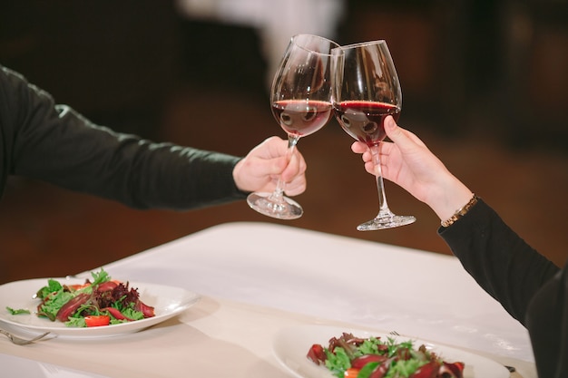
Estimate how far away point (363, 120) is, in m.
1.740
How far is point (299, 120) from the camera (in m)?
1.789
